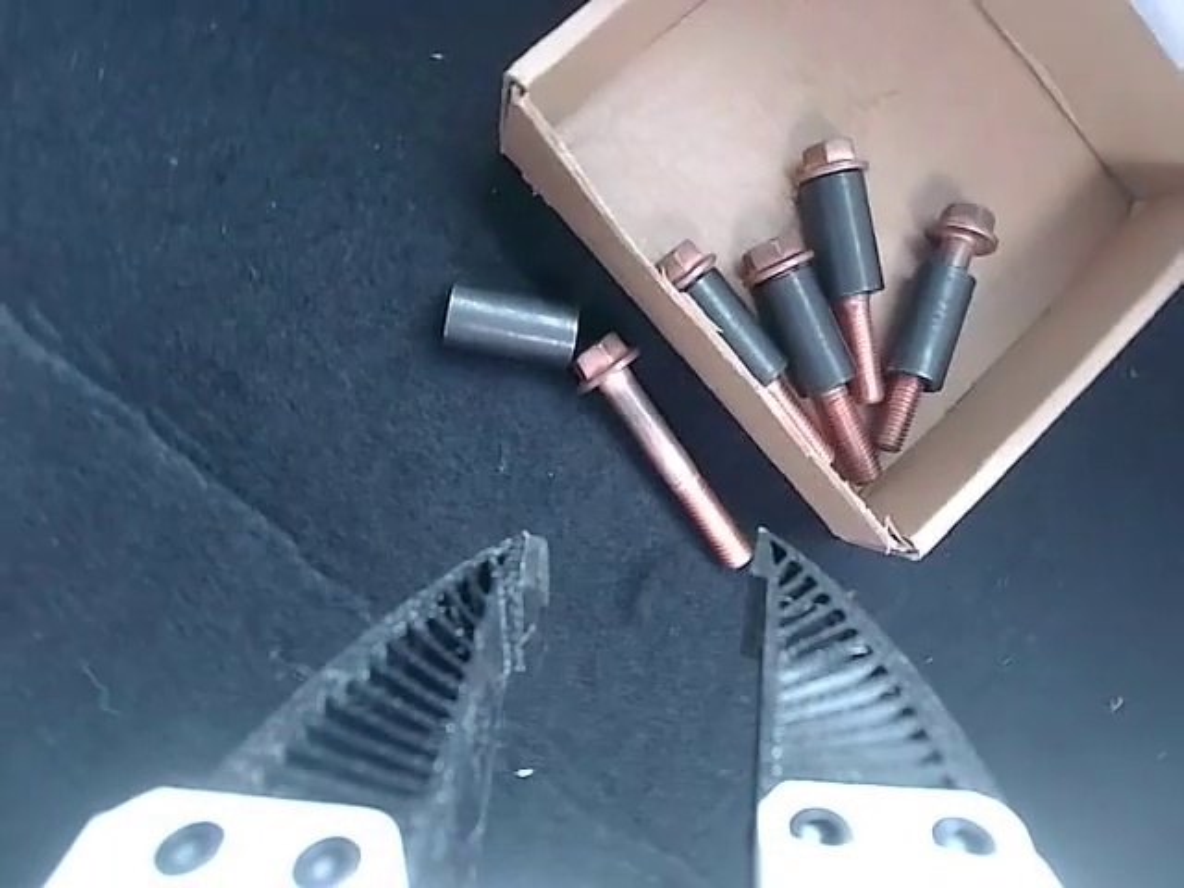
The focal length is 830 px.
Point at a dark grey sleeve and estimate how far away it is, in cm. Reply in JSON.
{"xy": [507, 324], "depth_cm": 22.0}
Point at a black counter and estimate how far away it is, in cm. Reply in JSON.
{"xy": [204, 204], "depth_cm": 22.1}
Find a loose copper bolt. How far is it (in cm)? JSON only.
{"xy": [663, 454], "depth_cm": 23.3}
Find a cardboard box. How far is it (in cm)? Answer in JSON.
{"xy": [887, 84], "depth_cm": 25.2}
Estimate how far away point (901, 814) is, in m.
0.078
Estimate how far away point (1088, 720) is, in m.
0.263
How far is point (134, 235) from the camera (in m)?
0.218
